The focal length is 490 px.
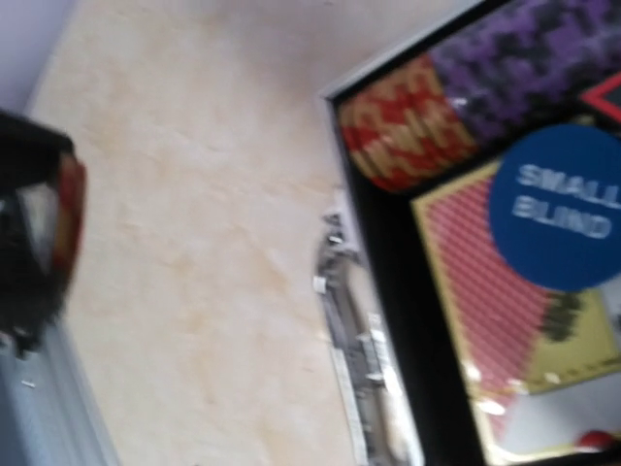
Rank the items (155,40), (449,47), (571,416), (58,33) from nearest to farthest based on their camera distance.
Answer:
1. (571,416)
2. (449,47)
3. (155,40)
4. (58,33)

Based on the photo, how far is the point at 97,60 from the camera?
1.398ft

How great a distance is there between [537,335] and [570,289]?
0.02 m

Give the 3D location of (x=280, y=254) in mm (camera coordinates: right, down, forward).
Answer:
(-12, 10, 239)

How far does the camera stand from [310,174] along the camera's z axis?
0.23m

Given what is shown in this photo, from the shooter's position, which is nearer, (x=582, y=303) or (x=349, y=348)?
(x=582, y=303)

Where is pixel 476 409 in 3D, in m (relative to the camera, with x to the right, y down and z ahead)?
(0.052, 0.054, 0.142)

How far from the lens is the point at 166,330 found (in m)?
0.29

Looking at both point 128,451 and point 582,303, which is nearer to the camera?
point 582,303

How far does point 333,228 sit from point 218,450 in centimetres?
14.1

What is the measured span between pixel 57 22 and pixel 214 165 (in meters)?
0.39

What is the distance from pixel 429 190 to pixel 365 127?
0.103 ft

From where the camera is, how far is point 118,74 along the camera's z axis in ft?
1.28

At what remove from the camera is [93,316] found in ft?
1.15

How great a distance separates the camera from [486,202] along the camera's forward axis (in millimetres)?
151

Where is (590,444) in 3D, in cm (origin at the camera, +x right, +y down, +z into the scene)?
(7.8, 5.8, 11.9)

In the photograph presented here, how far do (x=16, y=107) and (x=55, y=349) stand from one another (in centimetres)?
35.9

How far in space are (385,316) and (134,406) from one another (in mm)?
215

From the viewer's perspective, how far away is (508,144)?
15.2 centimetres

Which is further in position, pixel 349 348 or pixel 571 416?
pixel 349 348

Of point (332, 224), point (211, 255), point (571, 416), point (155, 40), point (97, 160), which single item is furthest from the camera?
point (97, 160)

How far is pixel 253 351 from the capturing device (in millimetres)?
241

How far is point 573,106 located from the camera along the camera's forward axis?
5.36 inches
